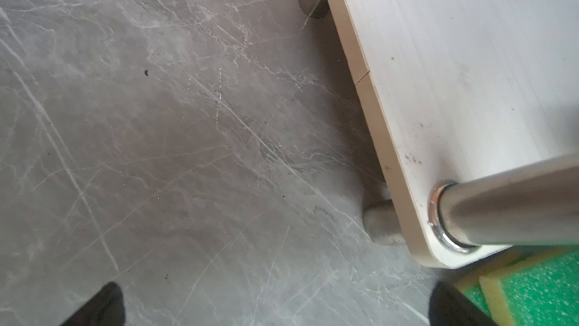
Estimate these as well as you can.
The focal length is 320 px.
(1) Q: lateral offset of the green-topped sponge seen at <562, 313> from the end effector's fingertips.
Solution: Right 15 cm.
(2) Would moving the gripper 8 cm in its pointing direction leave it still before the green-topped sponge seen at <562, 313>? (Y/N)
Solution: N.
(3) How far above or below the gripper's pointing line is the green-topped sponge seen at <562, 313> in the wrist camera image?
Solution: Down 7 cm.
